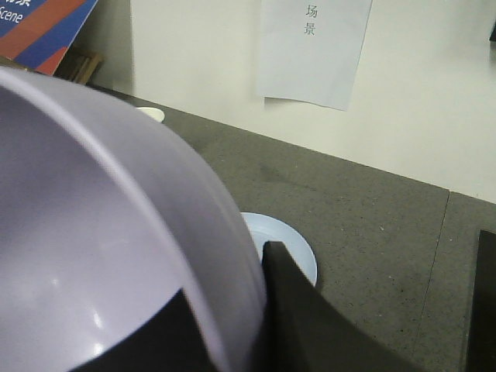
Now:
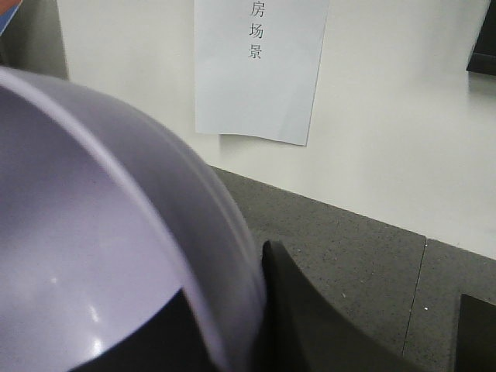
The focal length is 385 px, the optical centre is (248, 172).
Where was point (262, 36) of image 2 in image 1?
[316, 16]
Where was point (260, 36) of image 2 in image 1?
[314, 16]
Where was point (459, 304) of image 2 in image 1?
[478, 237]
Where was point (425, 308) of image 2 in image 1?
[450, 239]
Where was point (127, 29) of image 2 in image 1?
[193, 12]
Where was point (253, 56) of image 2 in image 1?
[307, 32]
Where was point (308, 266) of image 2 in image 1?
[350, 208]
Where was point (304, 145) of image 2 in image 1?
[347, 110]
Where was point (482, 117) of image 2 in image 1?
out of view
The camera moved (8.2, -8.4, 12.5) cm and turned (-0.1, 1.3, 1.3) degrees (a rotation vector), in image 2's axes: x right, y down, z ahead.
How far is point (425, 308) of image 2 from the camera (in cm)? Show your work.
In image 1: (450, 239)
Lens distortion: small
Corrected for the turn = (450, 239) rotated by (0.1, -1.3, -1.3) degrees = (440, 233)
Disparity in y = 233 - 308 = -75 px
Pixels from centre = 233 - 172 = 61 px
Depth = (focal length * move down - pixels from centre * move ahead) / disparity = (385 * (-8.4) - 61 * 12.5) / (-75) = (-3234 - 762.5) / (-75) = -3996.5 / (-75) = 53.3 cm
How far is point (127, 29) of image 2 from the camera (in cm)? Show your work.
In image 1: (193, 12)
Lens distortion: small
Corrected for the turn = (193, 12) rotated by (0.1, -1.3, -1.3) degrees = (180, 12)
Disparity in x = 180 - 127 = 53 px
Pixels from centre = 180 - 248 = -68 px
Depth = (focal length * move right - pixels from centre * move ahead) / disparity = (385 * 8.2 - (-68) * 12.5) / 53 = (3157 - (-850)) / 53 = 4007 / 53 = 75.6 cm
